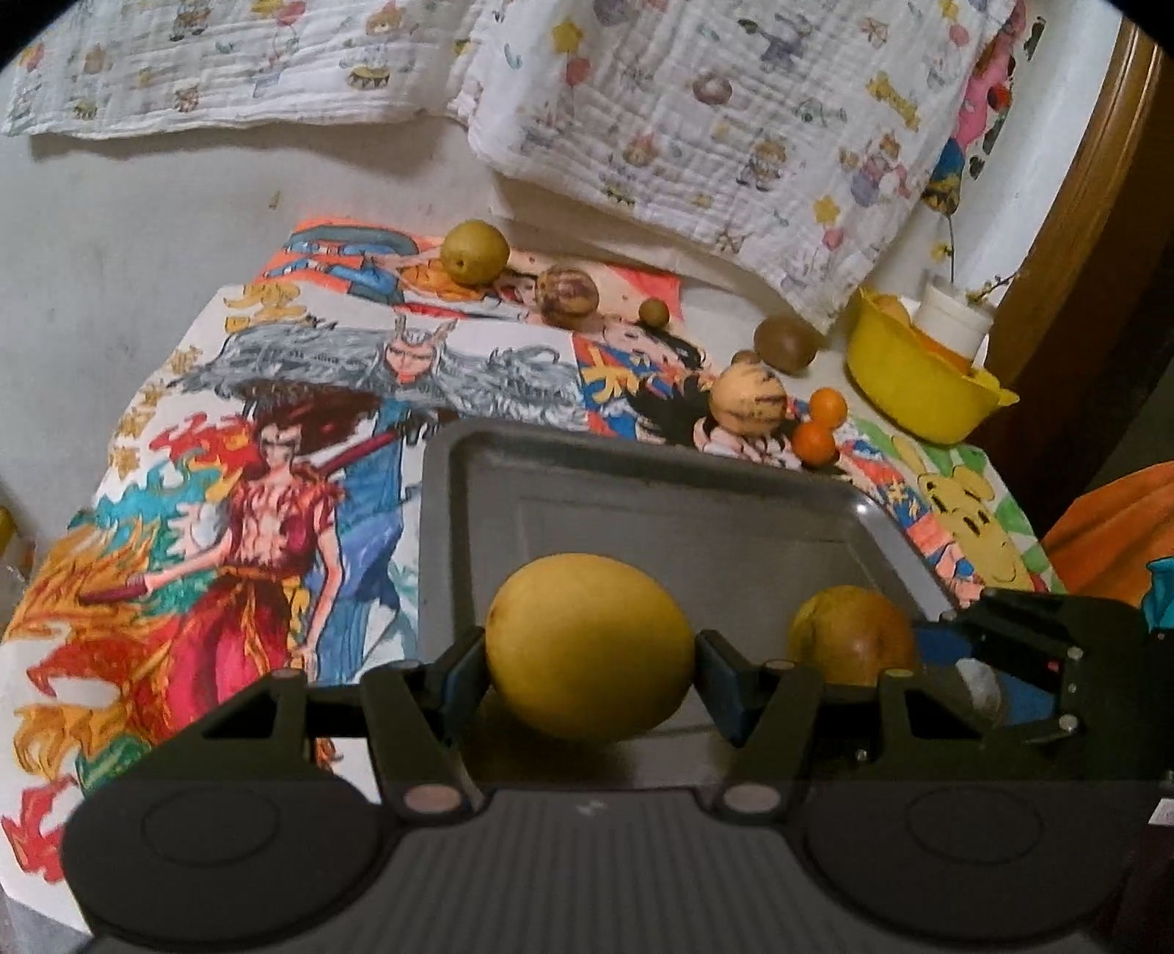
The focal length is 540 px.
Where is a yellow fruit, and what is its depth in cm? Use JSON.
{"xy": [591, 646], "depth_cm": 12.9}
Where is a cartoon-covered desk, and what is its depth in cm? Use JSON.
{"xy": [219, 456], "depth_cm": 19.8}
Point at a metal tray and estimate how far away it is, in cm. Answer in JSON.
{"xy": [660, 505], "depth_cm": 28.3}
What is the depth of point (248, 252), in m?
0.401
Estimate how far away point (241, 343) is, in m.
0.249
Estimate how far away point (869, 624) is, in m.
0.173
